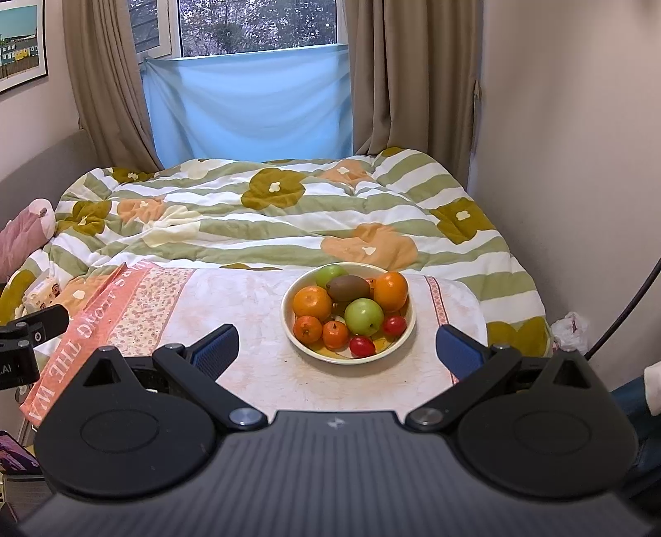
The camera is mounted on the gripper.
Give the depth of the point at (260, 35) relative to the camera. Measure in metres.
Answer: 1.272 m.
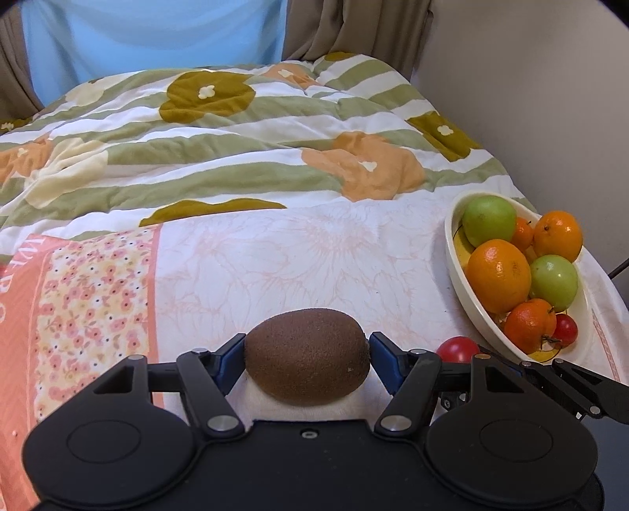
Give the depth of the point at (274, 203) relative to the camera. Measure in metres.
Answer: 0.494 m.
